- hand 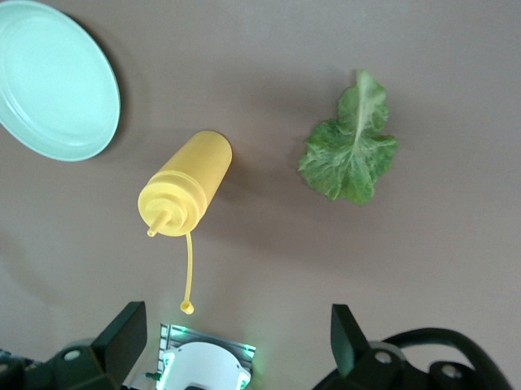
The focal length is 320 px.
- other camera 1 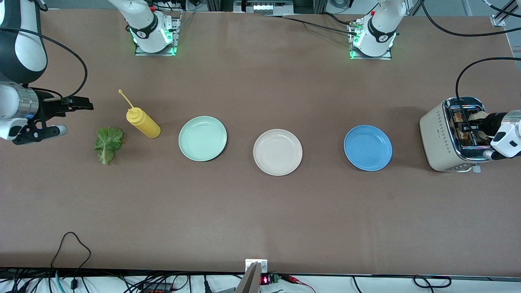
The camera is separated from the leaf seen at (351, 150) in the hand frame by 15.7 inches.
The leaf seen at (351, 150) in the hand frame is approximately 4.1 inches in width.
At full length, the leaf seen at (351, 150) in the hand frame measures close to 5.9 inches.
